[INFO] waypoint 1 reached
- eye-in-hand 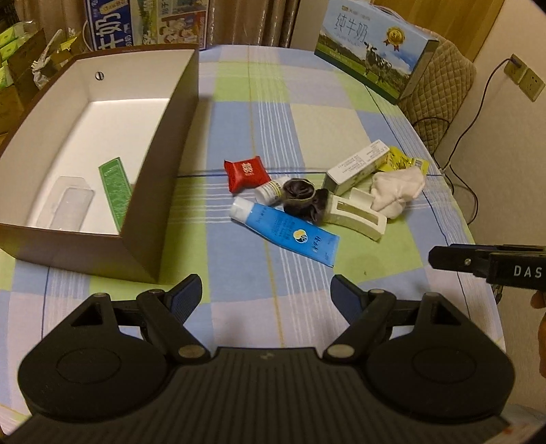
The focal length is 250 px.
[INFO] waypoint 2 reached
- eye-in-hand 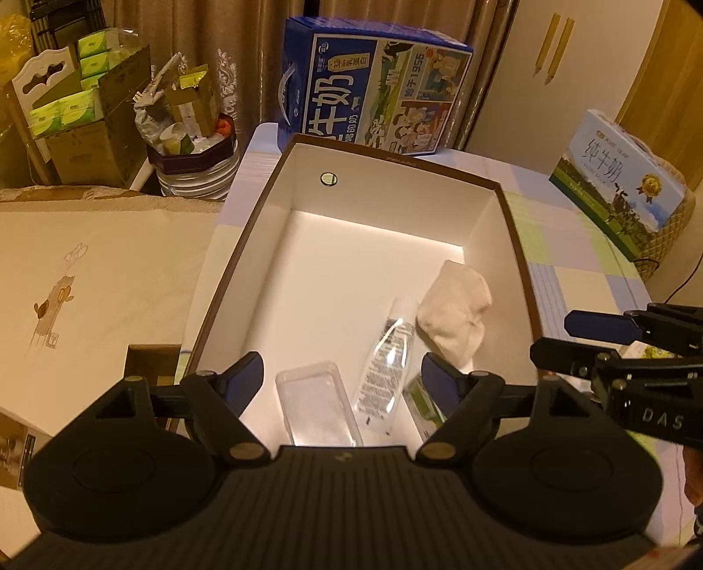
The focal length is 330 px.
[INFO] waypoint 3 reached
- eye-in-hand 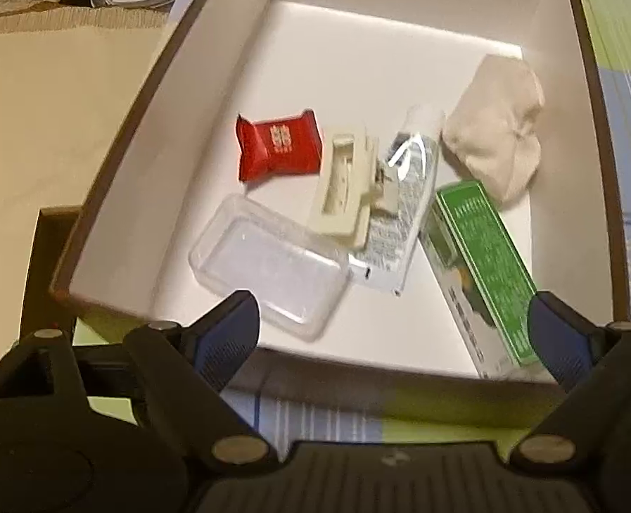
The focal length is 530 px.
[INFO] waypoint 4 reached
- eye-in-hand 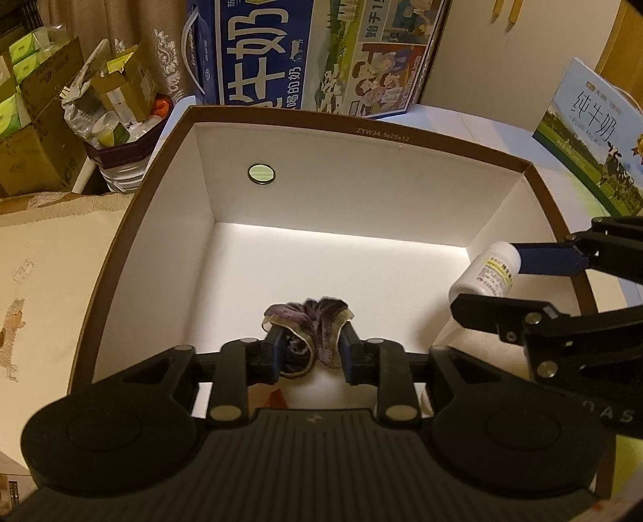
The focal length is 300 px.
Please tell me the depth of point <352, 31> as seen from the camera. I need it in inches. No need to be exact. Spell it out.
Nine inches
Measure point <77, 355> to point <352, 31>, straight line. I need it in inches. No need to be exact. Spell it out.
Thirteen inches
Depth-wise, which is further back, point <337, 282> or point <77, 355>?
Point <337, 282>
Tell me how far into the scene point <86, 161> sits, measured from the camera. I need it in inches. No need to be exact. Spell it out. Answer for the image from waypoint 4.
Twenty-nine inches
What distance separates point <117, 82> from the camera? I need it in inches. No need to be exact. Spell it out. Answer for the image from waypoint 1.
Fourteen inches
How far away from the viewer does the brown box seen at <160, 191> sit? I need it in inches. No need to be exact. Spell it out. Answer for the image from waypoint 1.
Ten inches
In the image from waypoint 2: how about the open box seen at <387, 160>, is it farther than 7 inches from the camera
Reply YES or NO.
YES
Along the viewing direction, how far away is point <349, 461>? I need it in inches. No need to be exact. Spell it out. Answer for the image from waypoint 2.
Two inches
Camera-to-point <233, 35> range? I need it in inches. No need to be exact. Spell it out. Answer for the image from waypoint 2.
Forty-two inches
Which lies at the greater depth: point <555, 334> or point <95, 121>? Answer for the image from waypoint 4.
Point <95, 121>
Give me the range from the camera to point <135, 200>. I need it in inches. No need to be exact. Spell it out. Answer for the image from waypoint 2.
Thirty-one inches
